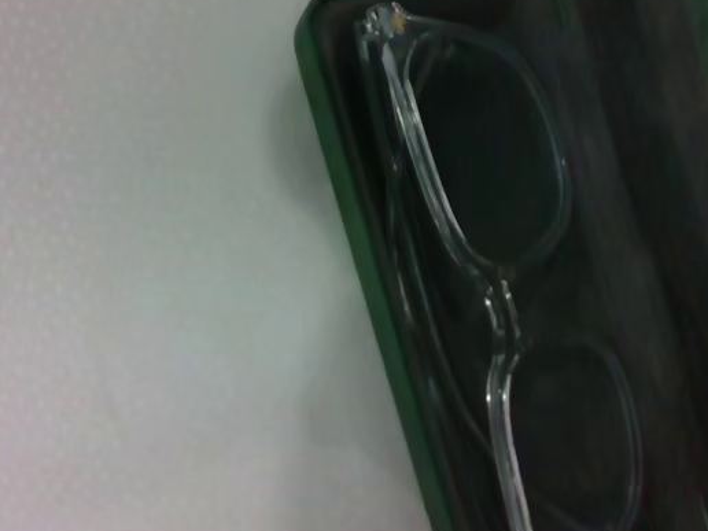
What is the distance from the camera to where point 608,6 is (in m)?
0.193

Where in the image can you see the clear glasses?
(505, 314)

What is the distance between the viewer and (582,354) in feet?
0.659

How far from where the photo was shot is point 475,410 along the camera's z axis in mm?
192

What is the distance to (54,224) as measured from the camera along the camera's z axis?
7.18 inches

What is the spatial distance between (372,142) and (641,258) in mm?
72

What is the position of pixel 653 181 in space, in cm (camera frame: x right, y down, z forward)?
(7.0, -2.0, 19.5)

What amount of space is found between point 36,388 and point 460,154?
4.25 inches

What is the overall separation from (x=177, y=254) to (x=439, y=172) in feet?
0.208

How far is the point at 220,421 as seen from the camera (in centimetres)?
18.9

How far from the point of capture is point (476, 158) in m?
0.197

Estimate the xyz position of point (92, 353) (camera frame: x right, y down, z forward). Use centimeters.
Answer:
(-5.7, 1.9, 18.2)

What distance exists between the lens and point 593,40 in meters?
0.198

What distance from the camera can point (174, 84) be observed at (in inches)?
7.59

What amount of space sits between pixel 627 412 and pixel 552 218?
50 millimetres
